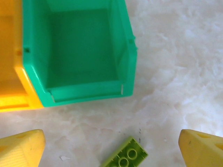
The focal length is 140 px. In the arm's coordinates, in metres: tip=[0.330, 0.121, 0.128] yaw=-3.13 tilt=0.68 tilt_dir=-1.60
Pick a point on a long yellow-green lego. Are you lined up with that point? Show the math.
Long yellow-green lego: pixel (124, 155)
Going straight down, the gripper lands at: (109, 125)
Offset right in the picture: about 0.021 m
Offset up in the picture: about -0.038 m
Picture right, in the arm's axes = (cos(yaw), sin(yaw)) = (cos(-3.13), sin(-3.13)) = (-1.000, -0.012)
Picture up, in the arm's axes = (-sin(yaw), cos(yaw)) = (0.012, -1.000)
Move = offset right * picture right + offset up * picture up = 0.021 * (-1.000, -0.012) + (-0.038) * (0.012, -1.000) = (-0.021, 0.038) m
Goal = tip + move = (0.330, 0.121) + (-0.021, 0.038) = (0.309, 0.159) m
Length of the move = sqrt((-0.021)^2 + 0.038^2) = 0.043 m
Lined up (within 0.02 m)? 0.043 >= 0.02, so no
